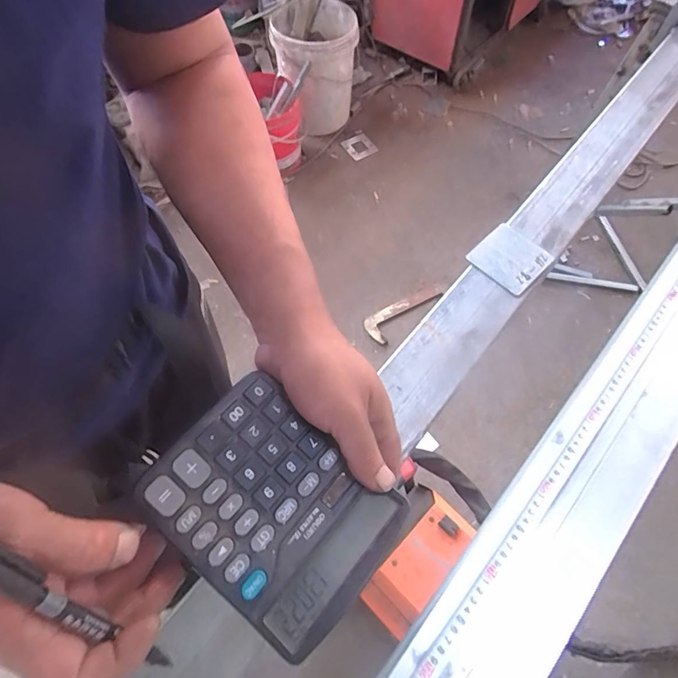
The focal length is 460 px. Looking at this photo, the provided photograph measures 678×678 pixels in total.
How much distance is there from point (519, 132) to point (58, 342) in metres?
2.151

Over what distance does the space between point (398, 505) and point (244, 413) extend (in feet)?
0.390

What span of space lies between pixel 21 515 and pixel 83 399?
0.425 ft

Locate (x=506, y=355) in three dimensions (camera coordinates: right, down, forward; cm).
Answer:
(50.9, 4.8, 139.3)

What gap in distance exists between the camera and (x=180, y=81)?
33.1 cm

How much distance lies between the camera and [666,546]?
122.0cm

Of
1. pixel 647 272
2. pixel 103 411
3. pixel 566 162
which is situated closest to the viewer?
pixel 103 411

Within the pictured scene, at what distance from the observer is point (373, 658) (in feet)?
3.684

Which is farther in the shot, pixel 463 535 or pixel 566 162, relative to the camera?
pixel 463 535

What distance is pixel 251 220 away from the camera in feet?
1.039

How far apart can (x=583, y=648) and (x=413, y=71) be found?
2232 millimetres

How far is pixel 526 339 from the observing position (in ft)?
4.766

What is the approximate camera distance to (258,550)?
286mm

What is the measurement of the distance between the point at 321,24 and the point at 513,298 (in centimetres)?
174.5

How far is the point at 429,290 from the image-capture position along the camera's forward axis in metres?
1.539

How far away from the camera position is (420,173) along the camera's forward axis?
185.3cm

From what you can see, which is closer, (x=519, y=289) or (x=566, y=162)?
(x=519, y=289)

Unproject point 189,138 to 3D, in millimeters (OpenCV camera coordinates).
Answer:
(-108, -145, 327)

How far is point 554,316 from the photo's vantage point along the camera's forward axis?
58.43 inches

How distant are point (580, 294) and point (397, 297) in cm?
65.1

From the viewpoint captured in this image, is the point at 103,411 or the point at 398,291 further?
the point at 398,291

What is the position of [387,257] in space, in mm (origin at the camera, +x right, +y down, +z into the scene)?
(176, -299, 1666)

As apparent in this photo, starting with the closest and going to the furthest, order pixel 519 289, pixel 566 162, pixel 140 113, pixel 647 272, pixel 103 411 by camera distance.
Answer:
pixel 140 113 < pixel 103 411 < pixel 519 289 < pixel 566 162 < pixel 647 272
